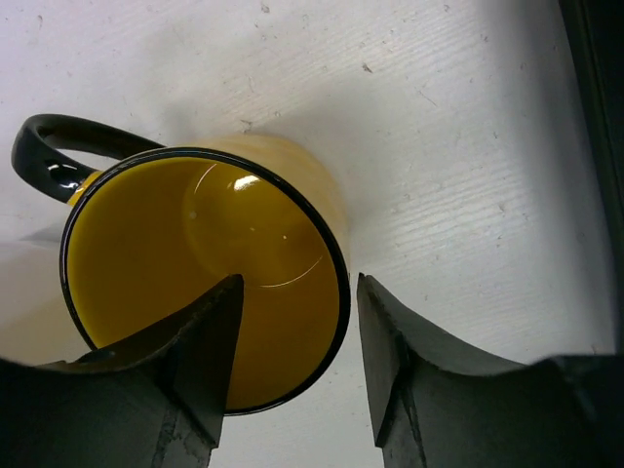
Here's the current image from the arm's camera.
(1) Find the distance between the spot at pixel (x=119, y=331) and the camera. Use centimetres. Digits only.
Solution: 13.0
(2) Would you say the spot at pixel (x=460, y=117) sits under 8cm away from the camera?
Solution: no
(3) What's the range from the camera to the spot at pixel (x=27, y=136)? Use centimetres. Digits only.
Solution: 11.2
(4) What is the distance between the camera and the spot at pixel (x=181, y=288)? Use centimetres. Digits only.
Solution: 16.6
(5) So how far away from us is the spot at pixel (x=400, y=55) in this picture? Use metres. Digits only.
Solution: 0.161
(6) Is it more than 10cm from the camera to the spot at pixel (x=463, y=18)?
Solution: yes
